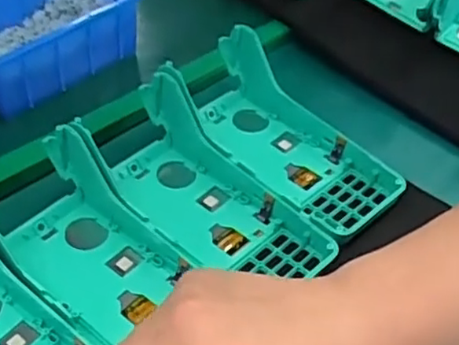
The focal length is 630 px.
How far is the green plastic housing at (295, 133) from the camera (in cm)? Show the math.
Endpoints: (219, 40), (389, 207)
Actual size: about 16.1 cm
Size in pixels = sqrt((389 - 219)^2 + (207 - 40)^2) = 238 px
Distance = focal length * actual size / size in pixels = 630 * 16.1 / 238 = 42.6 cm
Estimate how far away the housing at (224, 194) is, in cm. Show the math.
Endpoints: (142, 87), (314, 275)
Actual size: about 15.7 cm
Size in pixels = sqrt((314 - 142)^2 + (275 - 87)^2) = 255 px
Distance = focal length * actual size / size in pixels = 630 * 15.7 / 255 = 38.8 cm
